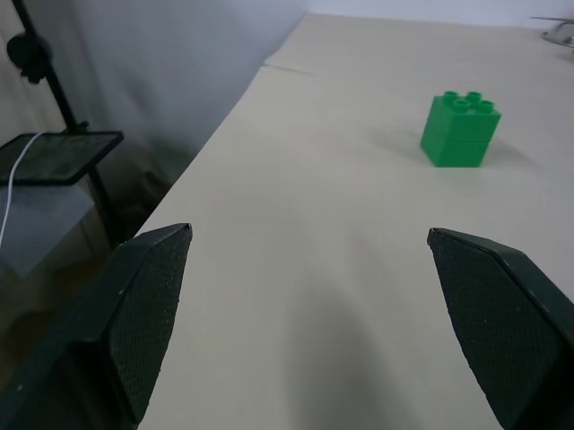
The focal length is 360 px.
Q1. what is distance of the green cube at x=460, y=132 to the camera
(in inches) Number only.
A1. 9.1

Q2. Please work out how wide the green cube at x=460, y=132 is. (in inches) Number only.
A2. 1.8

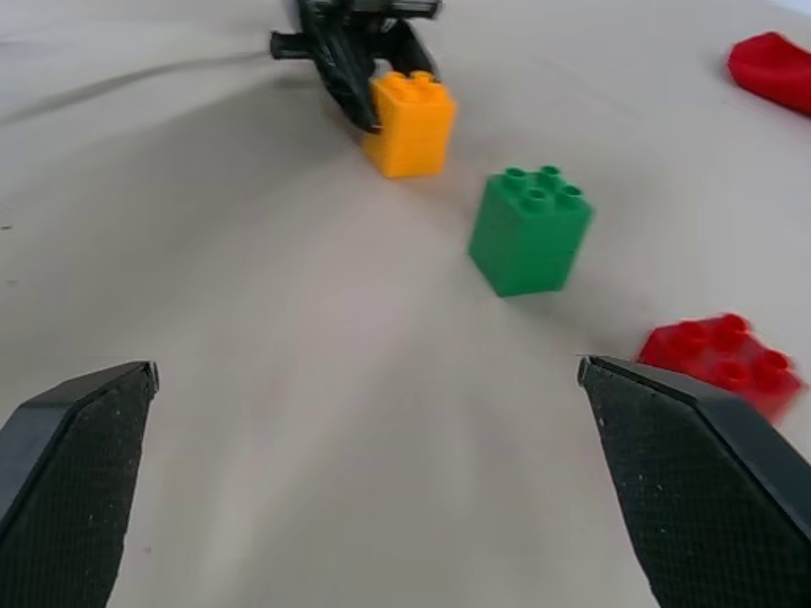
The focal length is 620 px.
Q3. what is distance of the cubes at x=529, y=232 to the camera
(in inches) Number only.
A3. 8.8

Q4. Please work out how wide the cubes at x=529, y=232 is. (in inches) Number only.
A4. 1.6

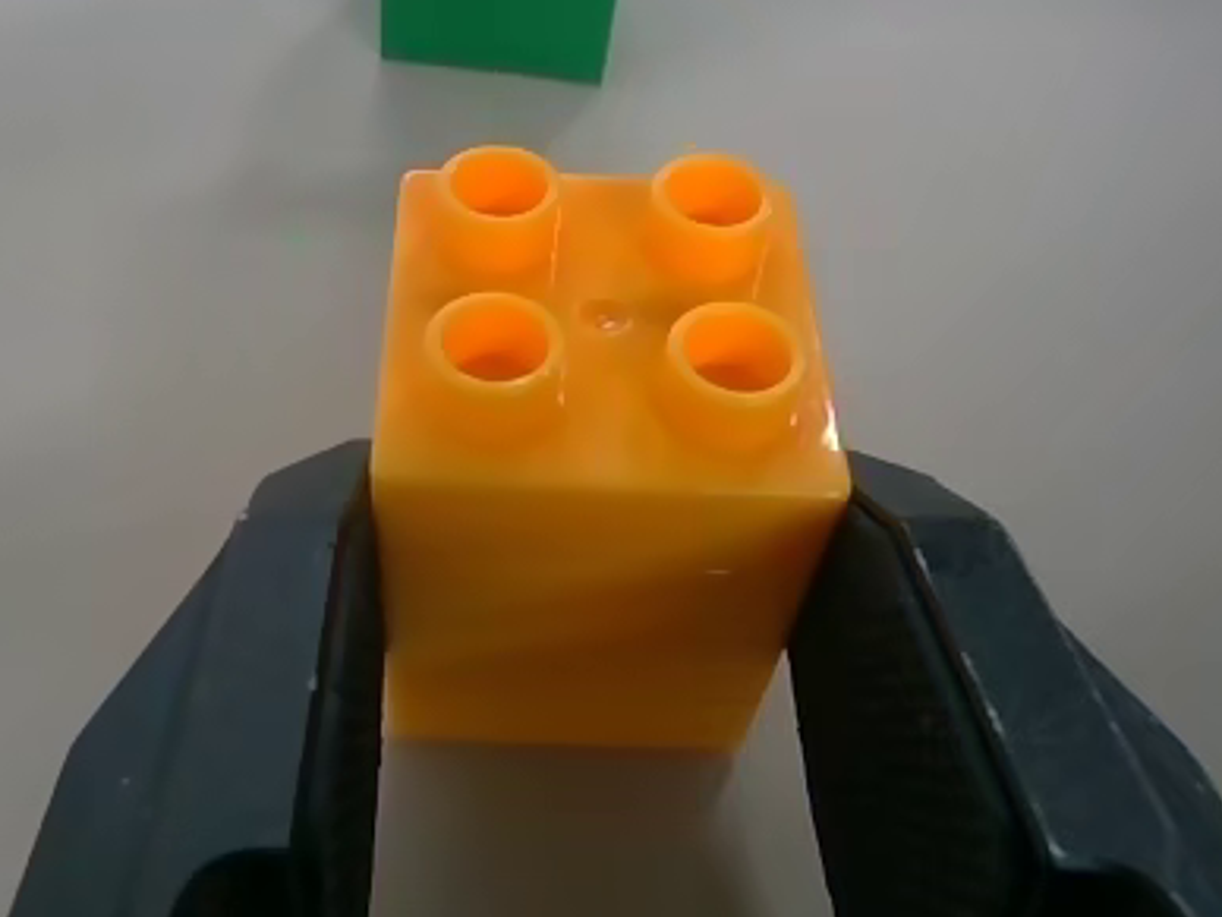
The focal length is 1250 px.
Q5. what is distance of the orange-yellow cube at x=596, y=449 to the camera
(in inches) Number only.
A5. 3.3

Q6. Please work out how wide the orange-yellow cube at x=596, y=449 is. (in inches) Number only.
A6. 1.2

